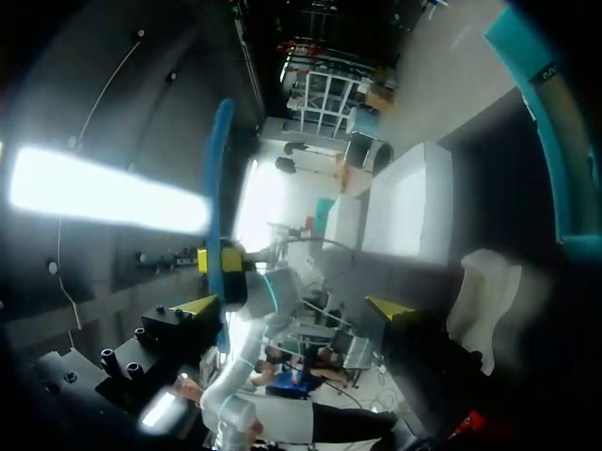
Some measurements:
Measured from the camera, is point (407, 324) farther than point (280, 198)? no
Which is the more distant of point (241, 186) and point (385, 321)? point (241, 186)
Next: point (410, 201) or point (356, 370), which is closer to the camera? point (410, 201)
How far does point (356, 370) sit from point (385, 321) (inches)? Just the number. 102.9
